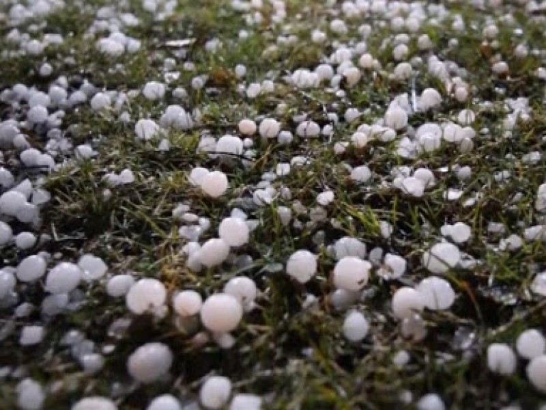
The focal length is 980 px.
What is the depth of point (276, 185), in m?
0.265
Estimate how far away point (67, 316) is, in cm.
22.3
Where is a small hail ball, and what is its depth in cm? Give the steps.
Pixel: (149, 362)
Edge pixels: (129, 374), (170, 350)
Span in the image = sqrt((170 - 129)^2 + (374 - 350)^2) = 48 px
Real span: about 1.0 cm
Depth = focal length * real span / span in the image = 980 * 1.0 / 48 = 20.4 cm
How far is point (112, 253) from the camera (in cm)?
24.3
